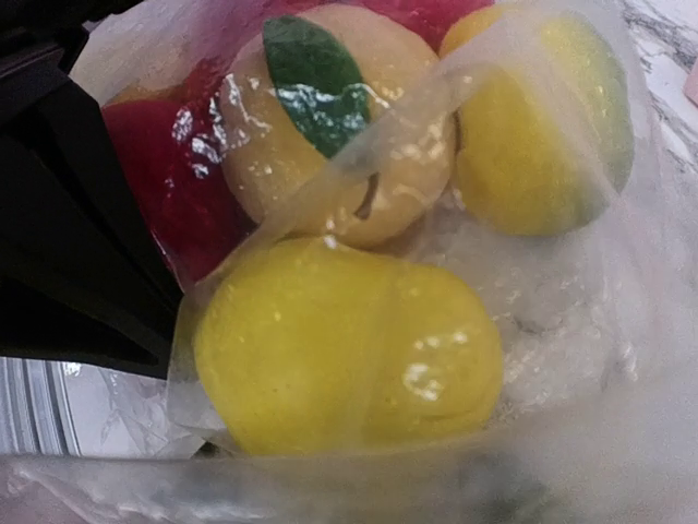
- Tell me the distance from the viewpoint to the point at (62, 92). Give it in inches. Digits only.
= 2.4
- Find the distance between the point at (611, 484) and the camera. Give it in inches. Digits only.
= 3.5
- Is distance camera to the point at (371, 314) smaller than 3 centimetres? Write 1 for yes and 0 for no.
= 0
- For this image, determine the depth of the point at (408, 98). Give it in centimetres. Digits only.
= 8.6
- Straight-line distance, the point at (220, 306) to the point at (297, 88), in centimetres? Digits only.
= 5.4
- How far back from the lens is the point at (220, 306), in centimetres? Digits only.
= 7.7
